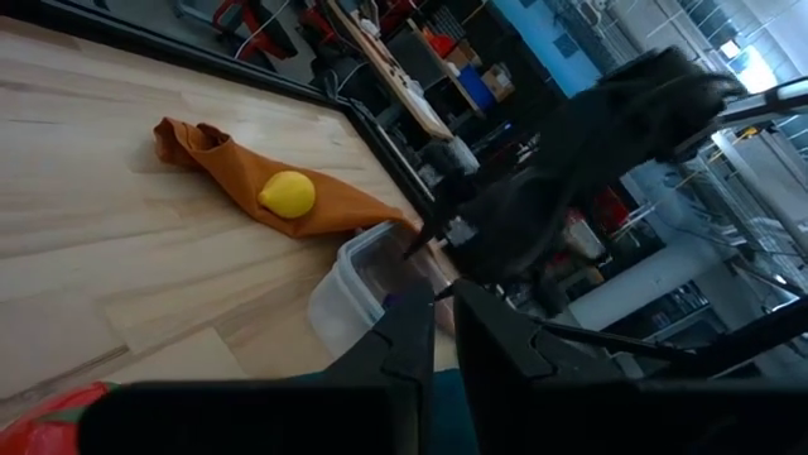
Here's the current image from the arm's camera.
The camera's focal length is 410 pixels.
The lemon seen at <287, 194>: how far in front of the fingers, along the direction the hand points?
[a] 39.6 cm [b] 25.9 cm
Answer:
[b] 25.9 cm
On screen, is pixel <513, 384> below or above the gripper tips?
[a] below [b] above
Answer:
[a] below
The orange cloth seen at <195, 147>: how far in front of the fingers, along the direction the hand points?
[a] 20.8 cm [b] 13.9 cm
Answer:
[a] 20.8 cm
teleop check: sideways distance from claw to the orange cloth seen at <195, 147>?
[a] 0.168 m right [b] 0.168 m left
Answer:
[b] 0.168 m left
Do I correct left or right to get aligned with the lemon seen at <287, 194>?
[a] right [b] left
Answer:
[b] left
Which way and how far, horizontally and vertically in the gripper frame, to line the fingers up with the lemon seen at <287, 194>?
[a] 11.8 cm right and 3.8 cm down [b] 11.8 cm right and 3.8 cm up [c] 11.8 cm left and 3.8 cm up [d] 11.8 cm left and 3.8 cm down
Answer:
[d] 11.8 cm left and 3.8 cm down
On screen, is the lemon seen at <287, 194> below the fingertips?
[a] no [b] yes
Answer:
[a] no
